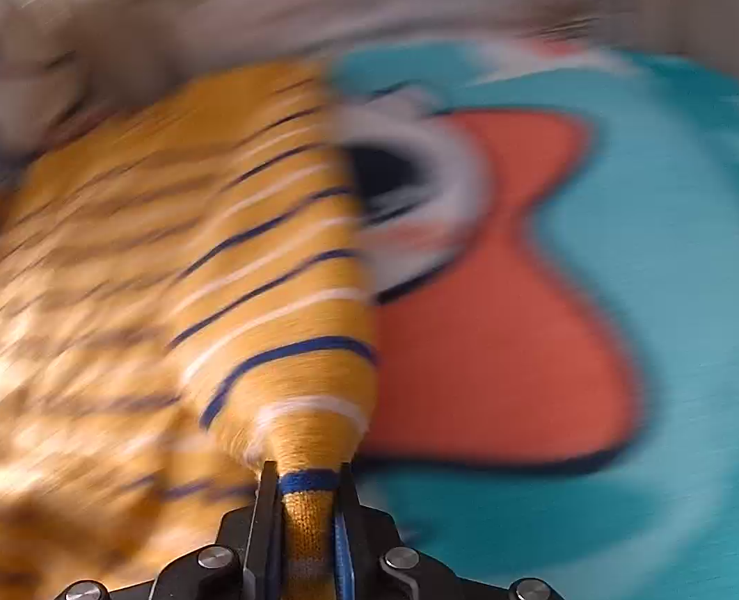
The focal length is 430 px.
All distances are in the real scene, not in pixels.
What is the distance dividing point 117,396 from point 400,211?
0.570 feet

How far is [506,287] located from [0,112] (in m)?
0.563

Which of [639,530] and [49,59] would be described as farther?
[49,59]

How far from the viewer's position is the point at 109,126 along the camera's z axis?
0.383m

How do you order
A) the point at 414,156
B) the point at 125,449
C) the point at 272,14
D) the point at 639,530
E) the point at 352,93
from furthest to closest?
the point at 272,14 > the point at 352,93 > the point at 414,156 > the point at 125,449 > the point at 639,530

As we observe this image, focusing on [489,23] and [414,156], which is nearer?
[414,156]

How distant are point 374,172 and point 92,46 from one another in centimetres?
41.7

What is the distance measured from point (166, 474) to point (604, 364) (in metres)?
0.187

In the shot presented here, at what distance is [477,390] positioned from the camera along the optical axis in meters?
0.165

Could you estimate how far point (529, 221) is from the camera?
213 millimetres

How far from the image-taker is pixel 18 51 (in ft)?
0.934

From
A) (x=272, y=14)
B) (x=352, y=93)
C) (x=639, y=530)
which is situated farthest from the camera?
(x=272, y=14)

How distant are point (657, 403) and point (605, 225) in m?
0.099

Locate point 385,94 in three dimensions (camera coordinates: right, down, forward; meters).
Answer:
(0.016, -0.152, 0.292)

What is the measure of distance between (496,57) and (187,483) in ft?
1.214

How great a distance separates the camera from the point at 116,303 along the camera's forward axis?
0.703 feet

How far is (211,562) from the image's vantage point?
0.063 m

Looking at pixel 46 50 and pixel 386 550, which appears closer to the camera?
pixel 386 550

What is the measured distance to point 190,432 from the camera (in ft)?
0.507

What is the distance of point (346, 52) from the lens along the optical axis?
35.0cm

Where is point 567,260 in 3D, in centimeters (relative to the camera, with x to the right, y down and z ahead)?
(9.8, -2.2, 19.6)

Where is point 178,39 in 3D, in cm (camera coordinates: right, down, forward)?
(-20.6, -32.0, 40.1)

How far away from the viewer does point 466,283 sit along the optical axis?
0.197 meters
